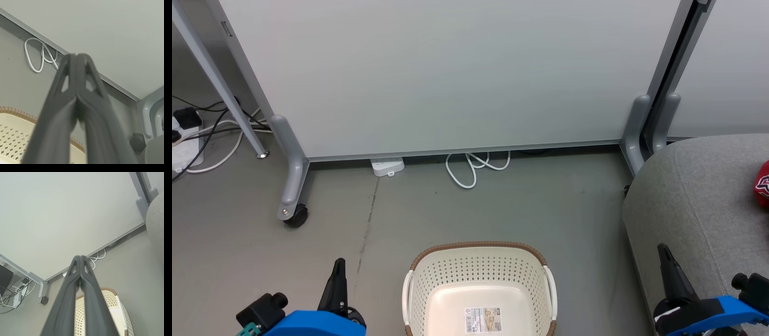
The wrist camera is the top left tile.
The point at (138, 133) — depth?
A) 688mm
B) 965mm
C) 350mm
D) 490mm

B)

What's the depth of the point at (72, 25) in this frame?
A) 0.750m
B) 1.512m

A)

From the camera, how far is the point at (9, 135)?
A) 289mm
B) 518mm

B)

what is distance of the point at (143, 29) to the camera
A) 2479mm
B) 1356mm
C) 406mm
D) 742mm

D)

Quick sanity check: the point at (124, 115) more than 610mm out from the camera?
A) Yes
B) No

A)

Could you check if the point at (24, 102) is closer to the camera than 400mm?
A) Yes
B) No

B)

